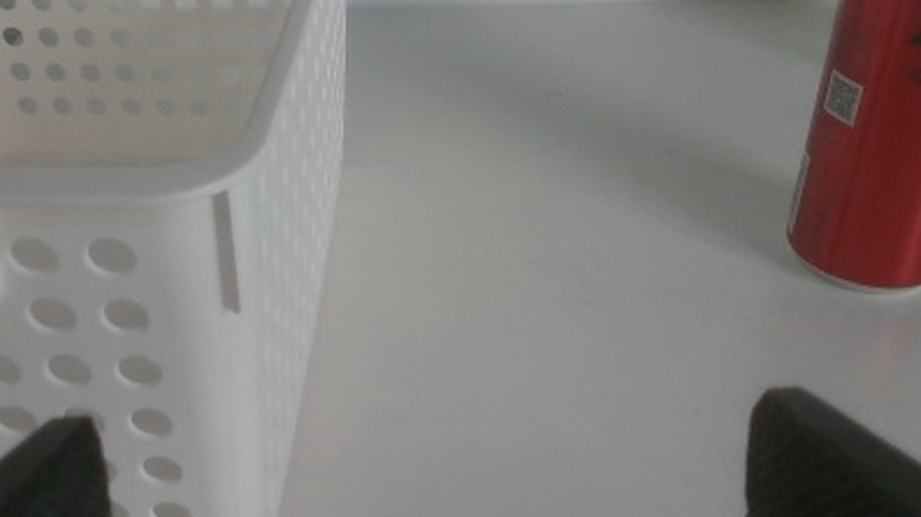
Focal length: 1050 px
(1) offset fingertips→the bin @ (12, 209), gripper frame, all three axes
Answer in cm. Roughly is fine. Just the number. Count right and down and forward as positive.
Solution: -7, -1, 7
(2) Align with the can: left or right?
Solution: right
